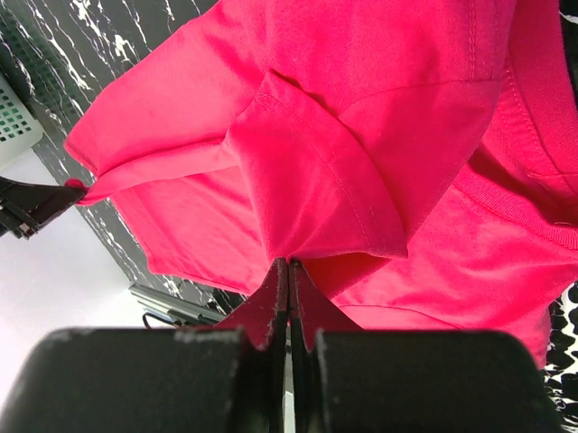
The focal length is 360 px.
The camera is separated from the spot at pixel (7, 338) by 74.5 cm.
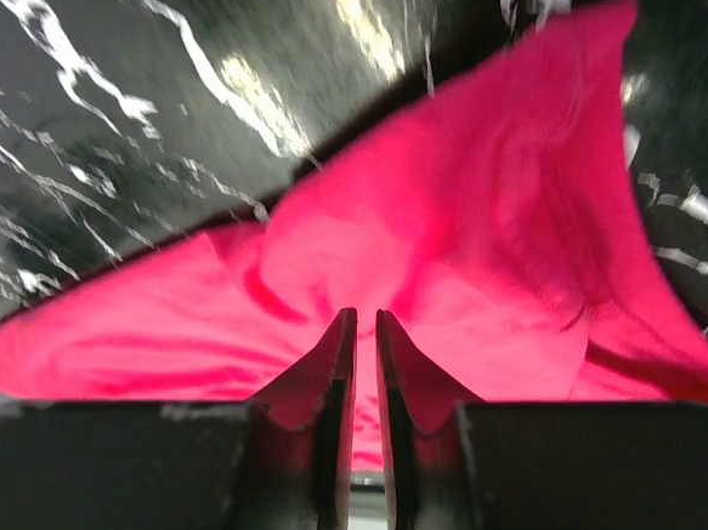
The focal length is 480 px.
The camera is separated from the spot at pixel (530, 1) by 11.1 cm.
